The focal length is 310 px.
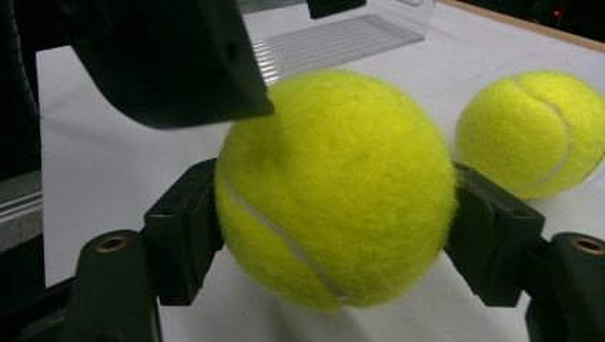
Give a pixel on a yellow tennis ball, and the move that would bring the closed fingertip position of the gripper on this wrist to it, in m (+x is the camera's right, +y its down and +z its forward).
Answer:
(336, 190), offset (-0.002, -0.004, -0.049)

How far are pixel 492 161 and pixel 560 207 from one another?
0.06m

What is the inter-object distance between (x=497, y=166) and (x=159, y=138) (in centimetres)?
20.3

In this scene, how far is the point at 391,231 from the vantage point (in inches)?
2.58

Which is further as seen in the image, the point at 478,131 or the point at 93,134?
the point at 93,134

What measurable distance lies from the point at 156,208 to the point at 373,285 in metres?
0.05

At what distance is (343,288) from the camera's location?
6.9 centimetres

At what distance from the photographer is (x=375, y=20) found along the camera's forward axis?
37.2 centimetres

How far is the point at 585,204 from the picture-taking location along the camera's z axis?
0.564ft

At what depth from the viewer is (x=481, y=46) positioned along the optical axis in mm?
329

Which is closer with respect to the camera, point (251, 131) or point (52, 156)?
point (251, 131)

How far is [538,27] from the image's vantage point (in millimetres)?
374

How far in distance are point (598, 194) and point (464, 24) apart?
0.28 m

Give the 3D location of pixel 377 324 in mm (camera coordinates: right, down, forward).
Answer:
(31, 63, 126)

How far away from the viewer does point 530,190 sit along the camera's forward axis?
0.15 meters

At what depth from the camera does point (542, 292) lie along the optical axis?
0.210ft

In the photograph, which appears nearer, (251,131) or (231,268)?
(251,131)

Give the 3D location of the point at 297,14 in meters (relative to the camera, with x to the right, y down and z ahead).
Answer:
(-0.005, -0.198, 0.389)

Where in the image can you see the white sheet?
[107,171]
